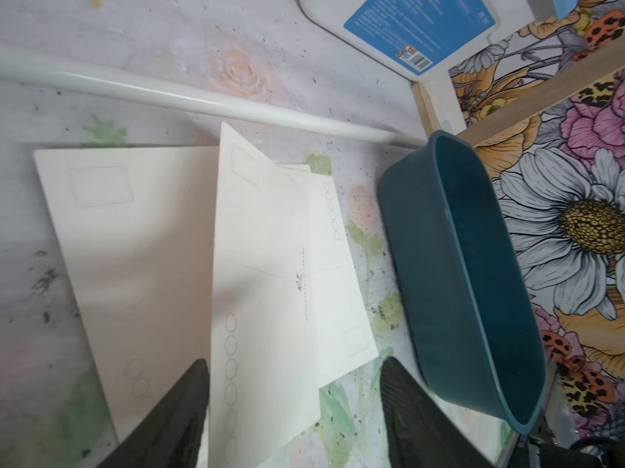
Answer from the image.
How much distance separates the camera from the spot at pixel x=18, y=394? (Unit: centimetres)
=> It's about 8.9 centimetres away.
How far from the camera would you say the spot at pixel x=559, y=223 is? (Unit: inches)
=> That's 22.4 inches.
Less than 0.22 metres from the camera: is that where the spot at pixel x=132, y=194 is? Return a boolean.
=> true
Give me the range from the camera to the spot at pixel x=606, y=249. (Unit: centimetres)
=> Looks like 52.6 centimetres.
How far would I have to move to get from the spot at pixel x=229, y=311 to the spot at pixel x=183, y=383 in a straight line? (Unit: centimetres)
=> Roughly 3.3 centimetres.
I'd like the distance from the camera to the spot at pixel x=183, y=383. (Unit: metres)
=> It's about 0.080 metres away.
